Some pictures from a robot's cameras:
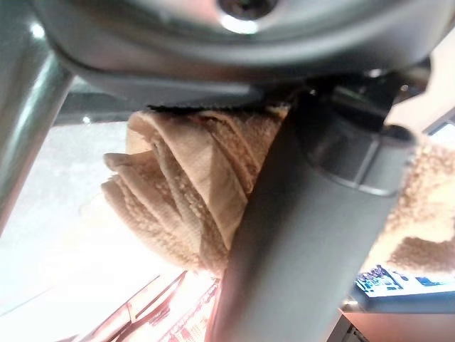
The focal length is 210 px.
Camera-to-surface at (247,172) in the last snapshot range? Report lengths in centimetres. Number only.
7.7
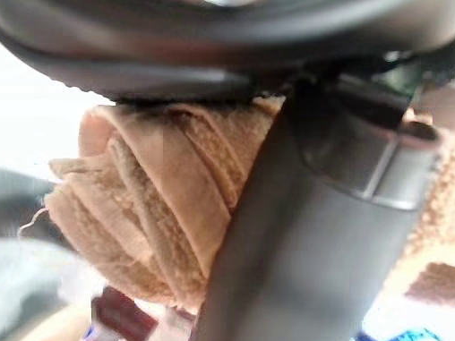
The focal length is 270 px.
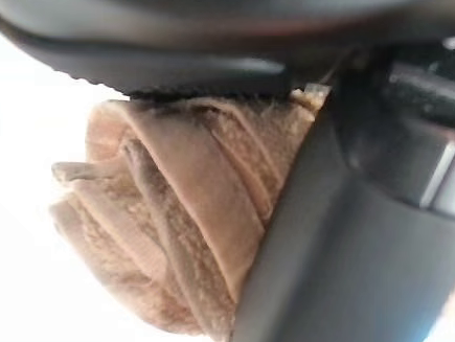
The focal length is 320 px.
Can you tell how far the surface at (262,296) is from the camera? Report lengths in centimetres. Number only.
6.4
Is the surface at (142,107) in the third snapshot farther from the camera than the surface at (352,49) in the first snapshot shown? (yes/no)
yes
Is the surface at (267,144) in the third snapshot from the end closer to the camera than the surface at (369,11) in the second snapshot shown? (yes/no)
no
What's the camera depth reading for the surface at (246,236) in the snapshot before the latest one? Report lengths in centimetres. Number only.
6.4
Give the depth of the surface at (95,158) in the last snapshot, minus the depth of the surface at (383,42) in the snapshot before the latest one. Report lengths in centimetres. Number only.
4.6
